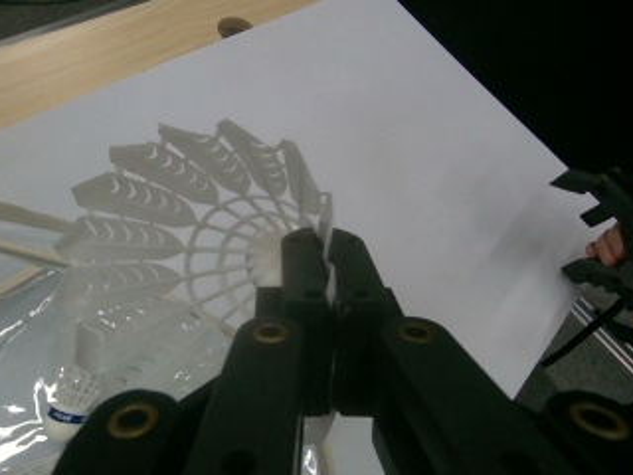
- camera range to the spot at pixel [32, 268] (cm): 31.8
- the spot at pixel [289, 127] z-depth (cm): 47.4
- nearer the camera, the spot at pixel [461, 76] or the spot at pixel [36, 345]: spot at pixel [36, 345]
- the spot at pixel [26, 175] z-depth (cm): 34.7
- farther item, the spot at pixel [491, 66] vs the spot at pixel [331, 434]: spot at pixel [491, 66]
